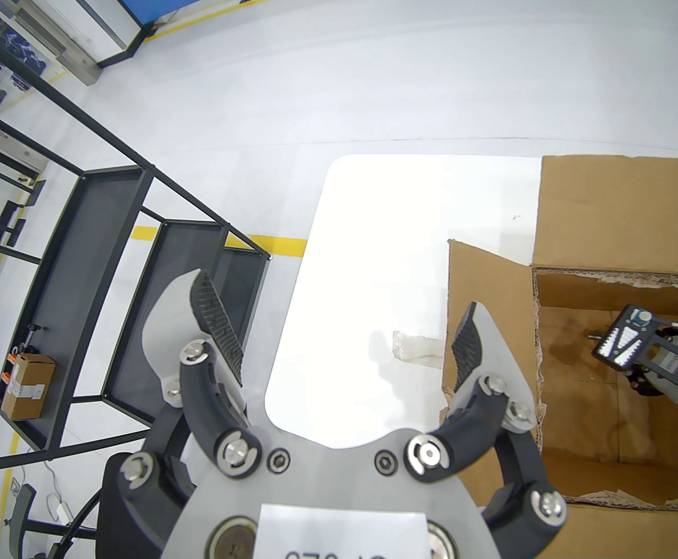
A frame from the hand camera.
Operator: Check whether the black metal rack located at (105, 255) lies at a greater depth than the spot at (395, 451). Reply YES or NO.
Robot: YES
